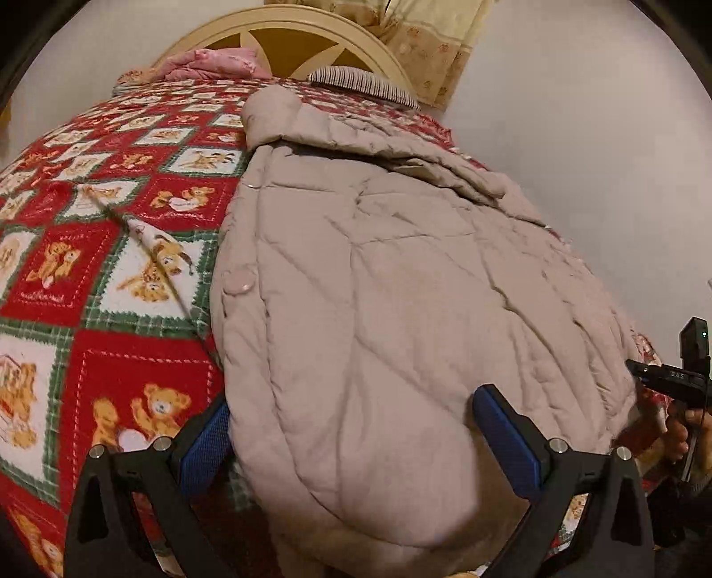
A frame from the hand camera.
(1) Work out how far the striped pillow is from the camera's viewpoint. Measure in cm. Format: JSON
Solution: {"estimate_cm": 108.5}
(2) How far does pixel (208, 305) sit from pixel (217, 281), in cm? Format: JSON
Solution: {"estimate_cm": 1.7}
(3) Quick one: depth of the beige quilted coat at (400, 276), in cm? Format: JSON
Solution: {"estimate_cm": 14.5}
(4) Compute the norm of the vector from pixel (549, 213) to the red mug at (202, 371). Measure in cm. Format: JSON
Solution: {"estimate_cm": null}
